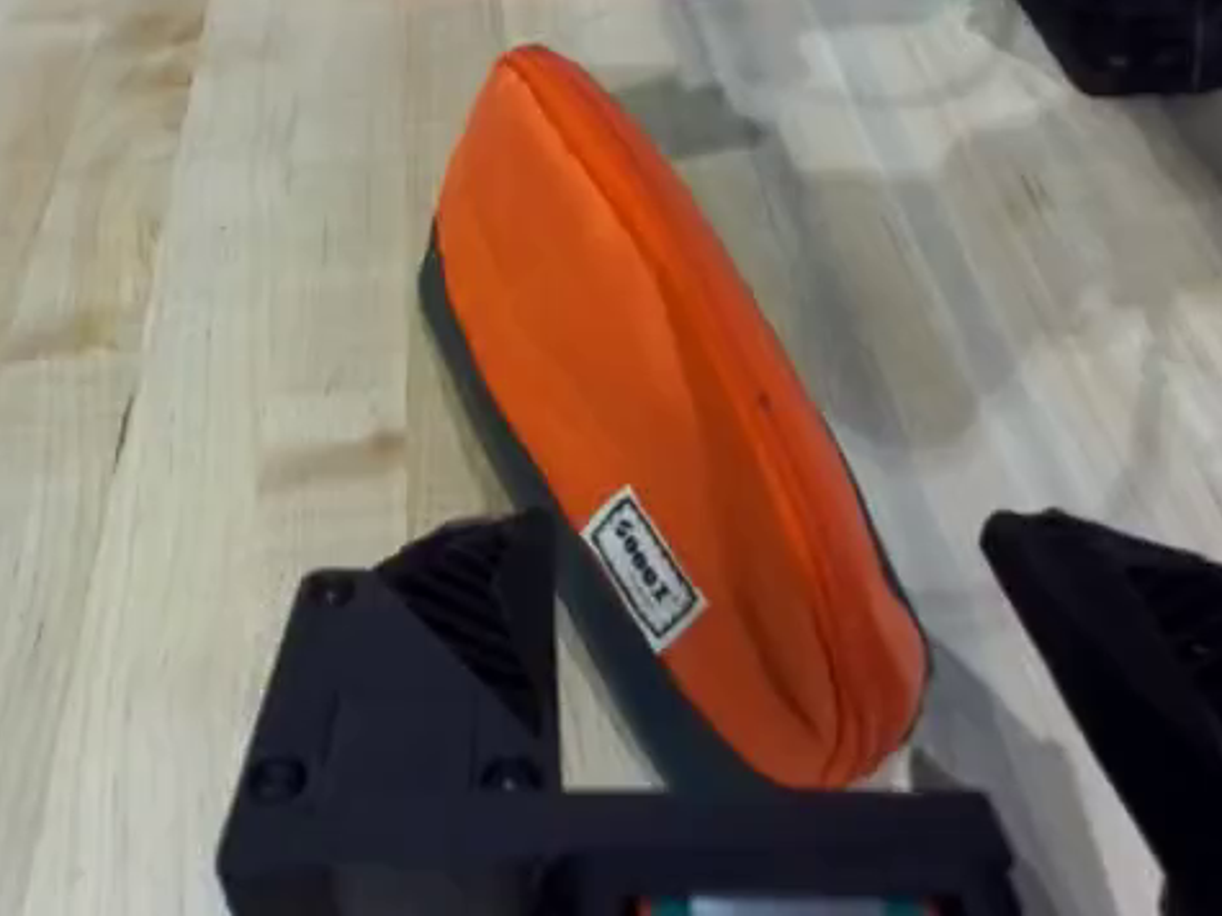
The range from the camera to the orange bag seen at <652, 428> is 21.6 centimetres.
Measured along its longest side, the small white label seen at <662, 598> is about 3.6 centimetres.
